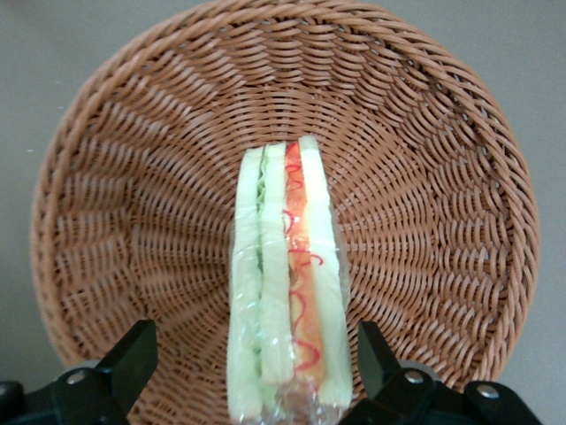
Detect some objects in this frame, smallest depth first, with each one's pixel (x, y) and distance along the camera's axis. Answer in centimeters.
wrapped sandwich: [288, 356], 13.3 cm
brown wicker basket: [431, 190], 23.4 cm

